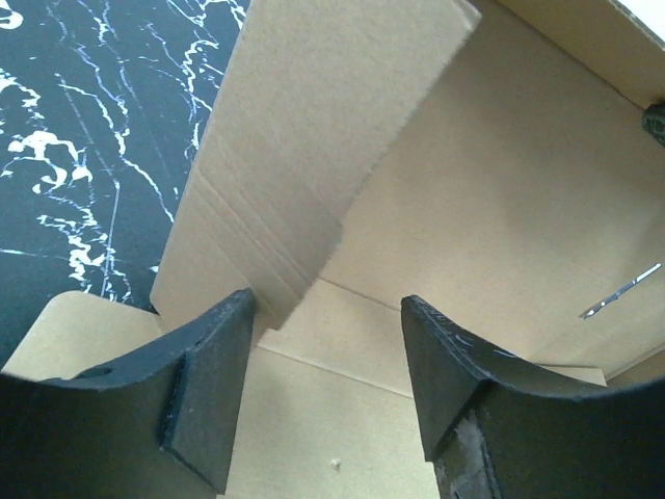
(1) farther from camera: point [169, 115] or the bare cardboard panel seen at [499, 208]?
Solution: point [169, 115]
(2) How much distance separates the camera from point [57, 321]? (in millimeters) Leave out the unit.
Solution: 169
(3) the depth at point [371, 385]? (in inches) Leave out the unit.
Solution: 9.7
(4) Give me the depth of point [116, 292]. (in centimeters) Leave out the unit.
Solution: 20.7
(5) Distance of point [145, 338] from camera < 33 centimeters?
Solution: yes
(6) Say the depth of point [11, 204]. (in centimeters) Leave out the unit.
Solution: 20.6
